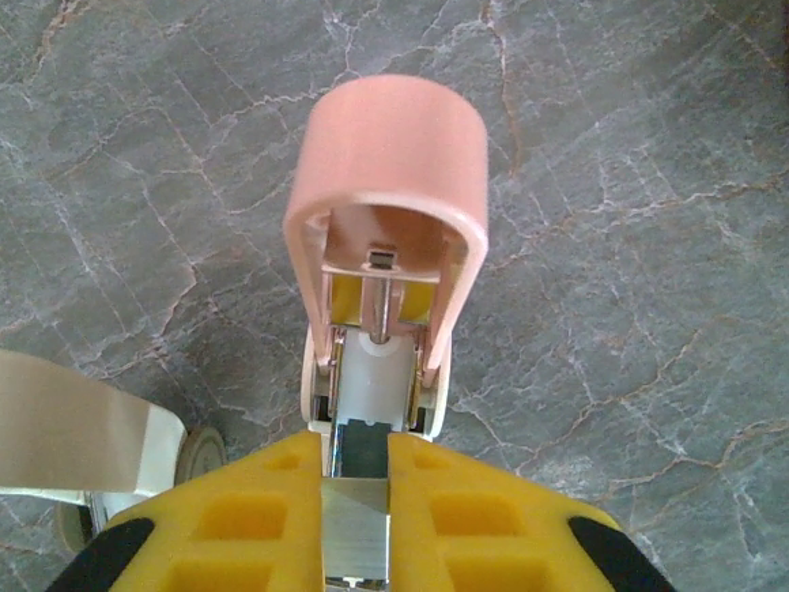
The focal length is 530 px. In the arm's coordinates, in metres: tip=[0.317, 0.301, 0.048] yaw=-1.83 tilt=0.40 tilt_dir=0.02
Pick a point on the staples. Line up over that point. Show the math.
Staples: at (357, 525)
Spot straight below the gripper: (366, 442)
Error right in the picture ≈ -0.001 m
Error up in the picture ≈ -0.013 m
Picture right, in the arm's axes = (cos(yaw), sin(yaw)) = (cos(-1.83), sin(-1.83)) = (-0.256, -0.967)
Picture up, in the arm's axes = (-sin(yaw), cos(yaw)) = (0.967, -0.256)
Move = error right × picture right + error up × picture up = -0.001 × (-0.256, -0.967) + (-0.013) × (0.967, -0.256) = (-0.012, 0.004) m
New position = tip + move = (0.317, 0.301) + (-0.012, 0.004) = (0.305, 0.305) m
Length of the move = √((-0.012)² + 0.004²) = 0.013 m
Lined up before the move (within 0.02 m)? 0.013 < 0.02, so yes
